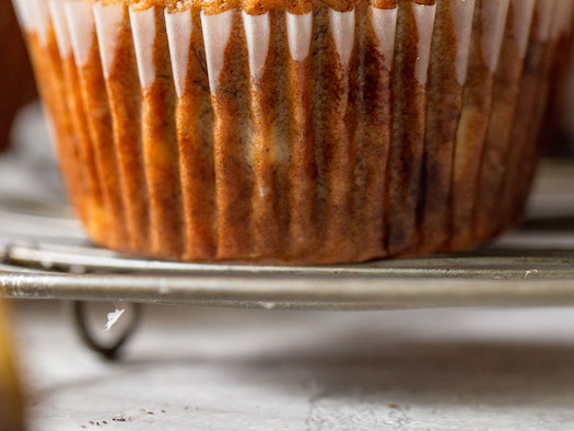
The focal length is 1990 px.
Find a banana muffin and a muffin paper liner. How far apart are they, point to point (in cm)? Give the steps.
Banana muffin: at (293, 43), depth ~ 24.5 cm
Muffin paper liner: at (297, 121), depth ~ 24.9 cm
Difference in the image plane ~ 1.0 cm
Depth difference = 24.9 - 24.5 = 0.4 cm
Distance = sqrt(difference in the image plane**2 + depth difference**2) = sqrt(1.0**2 + 0.4**2) = 1.1 cm
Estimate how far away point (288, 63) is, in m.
0.247
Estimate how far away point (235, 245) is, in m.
0.254
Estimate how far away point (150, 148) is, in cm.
25.7
